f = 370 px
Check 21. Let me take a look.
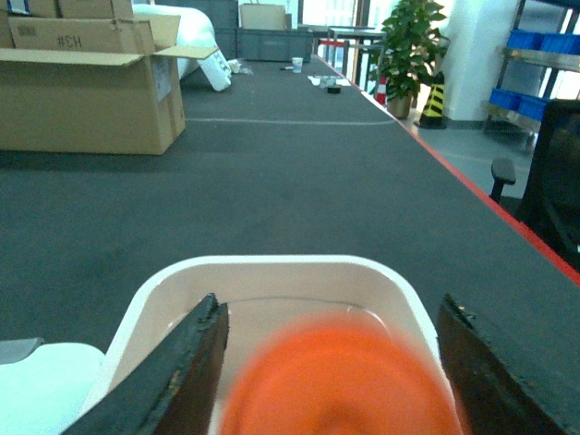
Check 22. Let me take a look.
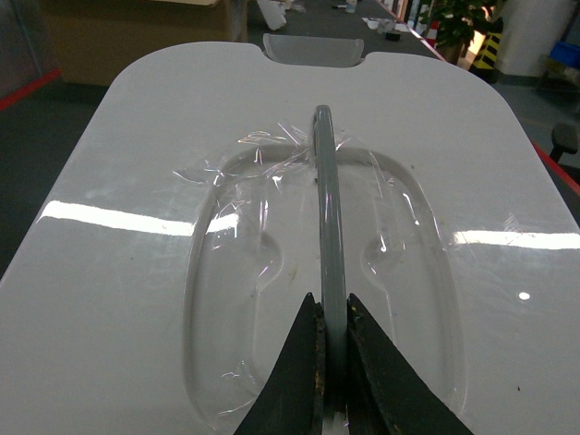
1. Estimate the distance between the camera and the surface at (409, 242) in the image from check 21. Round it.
67 centimeters
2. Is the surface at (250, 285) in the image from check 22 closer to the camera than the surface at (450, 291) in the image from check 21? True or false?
True
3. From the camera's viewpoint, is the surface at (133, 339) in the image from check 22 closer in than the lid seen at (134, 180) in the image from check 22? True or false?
True
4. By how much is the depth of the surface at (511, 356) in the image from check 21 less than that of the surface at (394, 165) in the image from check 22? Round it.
11 centimeters
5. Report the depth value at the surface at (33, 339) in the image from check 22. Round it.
12 centimeters
